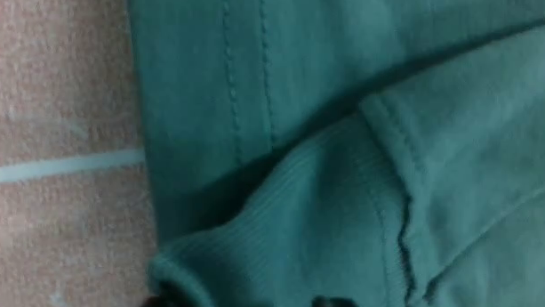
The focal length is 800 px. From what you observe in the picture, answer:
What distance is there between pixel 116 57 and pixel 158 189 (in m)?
0.023

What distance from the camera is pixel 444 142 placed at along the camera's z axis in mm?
140

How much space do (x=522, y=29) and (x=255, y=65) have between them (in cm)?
4.8

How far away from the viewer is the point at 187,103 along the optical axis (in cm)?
13.4

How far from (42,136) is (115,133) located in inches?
0.48

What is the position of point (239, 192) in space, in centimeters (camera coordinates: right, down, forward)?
(-0.6, 0.7, 13.9)

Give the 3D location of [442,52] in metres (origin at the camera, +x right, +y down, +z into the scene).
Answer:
(0.030, -0.018, 0.143)

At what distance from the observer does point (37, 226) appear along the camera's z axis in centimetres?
13.8

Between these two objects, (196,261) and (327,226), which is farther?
(327,226)

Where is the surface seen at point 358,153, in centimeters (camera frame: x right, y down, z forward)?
(1.5, 0.0, 14.0)

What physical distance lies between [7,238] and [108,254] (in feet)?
0.058

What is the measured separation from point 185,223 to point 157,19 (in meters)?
0.035

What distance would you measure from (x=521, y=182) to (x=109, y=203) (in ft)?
0.247

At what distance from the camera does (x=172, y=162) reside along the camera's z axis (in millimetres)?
135

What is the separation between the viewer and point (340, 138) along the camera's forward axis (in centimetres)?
14.0

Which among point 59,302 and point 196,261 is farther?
point 59,302

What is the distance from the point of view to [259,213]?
0.129 meters

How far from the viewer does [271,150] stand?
139 millimetres

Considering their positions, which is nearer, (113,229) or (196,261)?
(196,261)

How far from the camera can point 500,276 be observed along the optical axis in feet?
0.511

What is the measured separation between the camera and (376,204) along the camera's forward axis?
14.2 centimetres
